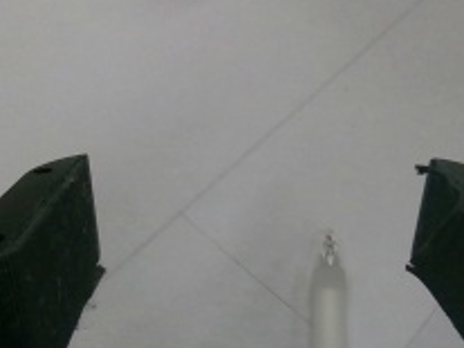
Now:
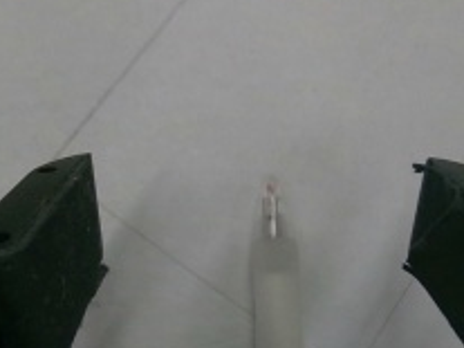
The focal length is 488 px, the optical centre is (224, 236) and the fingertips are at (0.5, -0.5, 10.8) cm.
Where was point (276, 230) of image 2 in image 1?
[333, 261]
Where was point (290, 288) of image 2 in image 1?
[338, 299]
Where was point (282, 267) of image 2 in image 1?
[334, 285]
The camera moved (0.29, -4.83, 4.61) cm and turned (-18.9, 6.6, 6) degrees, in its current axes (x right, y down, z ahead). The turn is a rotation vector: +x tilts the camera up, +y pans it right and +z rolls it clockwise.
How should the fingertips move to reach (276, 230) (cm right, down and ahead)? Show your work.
In image 1: (333, 261)
Lens distortion: small
With the camera's turn undone = (333, 261) rotated by (18.9, -6.6, -6) degrees = (272, 89)
Parallax in y = 89 - 230 = -141 px
Pixels from centre = 89 - 236 = -147 px
Depth = (focal length * move down - pixels from centre * move ahead) / parallax = (488 * (-4.83) - (-147) * 4.61) / (-141) = (-2357.04 - (-677.67)) / (-141) = -1679.37 / (-141) = 11.9 cm
Right of the camera = (x - centre x) * depth / focal length = (276 - 224) * 11.9 / 488 = 1.3 cm
Down from the camera = (y - centre y) * depth / focal length = (230 - 236) * 11.9 / 488 = -0.1 cm
From the fingertips = (right, down, depth) - fingertips = (1.3, -0.1, 11.9) - (0.5, -0.5, 10.8) = (0.8, 0.4, 1.1) cm
Between the fingers? maybe
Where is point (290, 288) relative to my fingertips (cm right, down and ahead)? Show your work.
In image 1: (338, 299)
Lens distortion: small
With the camera's turn undone = (338, 299) rotated by (18.9, -6.6, -6) degrees = (278, 127)
Parallax in y = 127 - 288 = -161 px
Pixels from centre = 127 - 236 = -109 px
Depth = (focal length * move down - pixels from centre * move ahead) / parallax = (488 * (-4.83) - (-109) * 4.61) / (-161) = (-2357.04 - (-502.49)) / (-161) = -1854.55 / (-161) = 11.5 cm
Right of the camera = (x - centre x) * depth / focal length = (290 - 224) * 11.5 / 488 = 1.6 cm
Down from the camera = (y - centre y) * depth / focal length = (288 - 236) * 11.5 / 488 = 1.2 cm
From the fingertips = (right, down, depth) - fingertips = (1.6, 1.2, 11.5) - (0.5, -0.5, 10.8) = (1.1, 1.7, 0.7) cm
Between the fingers? no
